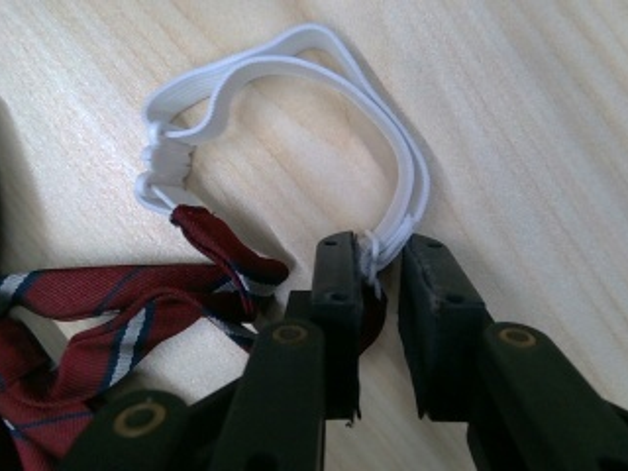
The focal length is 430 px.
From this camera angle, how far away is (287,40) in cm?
10.5

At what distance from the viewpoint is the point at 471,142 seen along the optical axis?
10.8 centimetres

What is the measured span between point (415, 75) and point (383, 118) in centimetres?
1.4

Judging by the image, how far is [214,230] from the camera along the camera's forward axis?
0.102 meters

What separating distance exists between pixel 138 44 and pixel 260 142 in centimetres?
3.9

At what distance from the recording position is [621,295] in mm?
110

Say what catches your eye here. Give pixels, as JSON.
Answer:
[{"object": "striped bow tie", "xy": [28, 332]}]

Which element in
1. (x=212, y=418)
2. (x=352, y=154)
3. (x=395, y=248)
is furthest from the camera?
(x=352, y=154)

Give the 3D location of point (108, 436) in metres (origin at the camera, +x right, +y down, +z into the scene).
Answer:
(-0.025, 0.025, 0.053)

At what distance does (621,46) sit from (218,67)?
101 mm

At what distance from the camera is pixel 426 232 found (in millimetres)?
106

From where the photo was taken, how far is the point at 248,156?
0.111 meters

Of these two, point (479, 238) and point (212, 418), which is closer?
point (212, 418)

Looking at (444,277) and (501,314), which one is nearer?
(444,277)

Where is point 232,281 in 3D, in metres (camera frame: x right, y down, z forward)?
(-0.020, 0.011, 0.107)

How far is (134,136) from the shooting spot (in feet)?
0.368

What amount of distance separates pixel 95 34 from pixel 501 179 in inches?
4.34

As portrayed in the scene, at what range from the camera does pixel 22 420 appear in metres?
0.103
